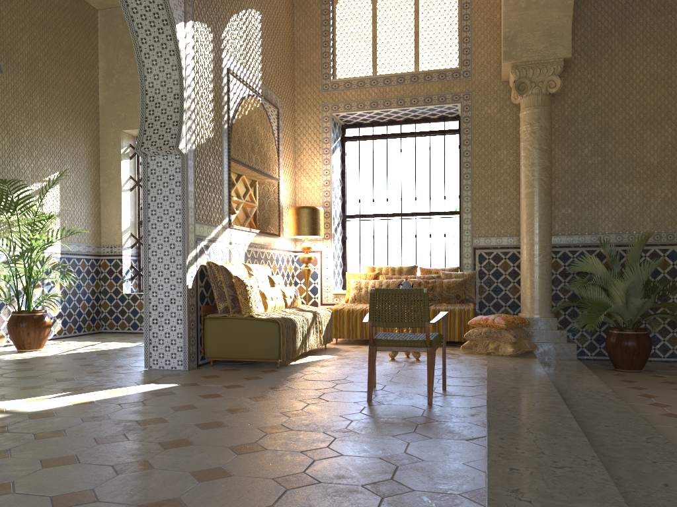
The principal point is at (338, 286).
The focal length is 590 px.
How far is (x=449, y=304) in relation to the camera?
1160 centimetres

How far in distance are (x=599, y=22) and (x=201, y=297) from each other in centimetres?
945

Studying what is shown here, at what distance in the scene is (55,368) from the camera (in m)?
8.78

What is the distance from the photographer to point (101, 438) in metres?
4.84

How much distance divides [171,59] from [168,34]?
318 mm

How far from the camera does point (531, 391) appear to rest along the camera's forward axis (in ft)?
22.1

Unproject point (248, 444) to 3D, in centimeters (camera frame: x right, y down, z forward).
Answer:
(-71, 126, 464)

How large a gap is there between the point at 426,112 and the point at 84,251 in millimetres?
8569

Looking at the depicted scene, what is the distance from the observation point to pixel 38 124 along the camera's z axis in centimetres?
1250

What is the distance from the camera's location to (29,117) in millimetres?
12252

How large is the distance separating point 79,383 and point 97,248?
7733 mm

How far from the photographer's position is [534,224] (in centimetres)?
1108

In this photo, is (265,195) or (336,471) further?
(265,195)

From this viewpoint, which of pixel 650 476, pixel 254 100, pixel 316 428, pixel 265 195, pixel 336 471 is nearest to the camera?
pixel 336 471

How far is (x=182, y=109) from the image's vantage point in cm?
831

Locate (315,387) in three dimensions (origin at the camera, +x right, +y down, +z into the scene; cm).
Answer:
(-28, 122, 706)

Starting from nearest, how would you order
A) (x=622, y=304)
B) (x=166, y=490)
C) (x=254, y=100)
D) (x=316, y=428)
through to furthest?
(x=166, y=490)
(x=316, y=428)
(x=622, y=304)
(x=254, y=100)

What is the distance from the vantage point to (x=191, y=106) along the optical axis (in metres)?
8.58

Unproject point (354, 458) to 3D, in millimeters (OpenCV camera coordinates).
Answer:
(118, 1258, 4266)

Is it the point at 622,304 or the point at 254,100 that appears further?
the point at 254,100

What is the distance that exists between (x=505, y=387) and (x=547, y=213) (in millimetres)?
5266

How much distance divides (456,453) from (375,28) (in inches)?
435
